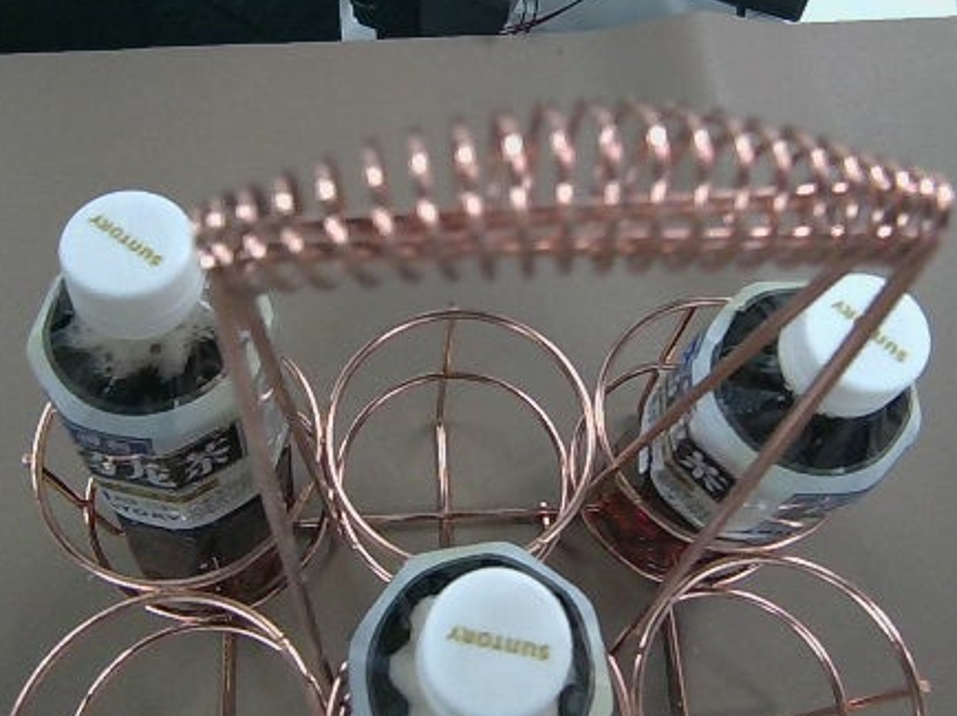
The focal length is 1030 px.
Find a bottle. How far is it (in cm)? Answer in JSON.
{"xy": [475, 664], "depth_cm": 20.0}
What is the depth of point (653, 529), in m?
0.355
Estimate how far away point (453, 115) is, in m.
0.514
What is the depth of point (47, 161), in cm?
48.5
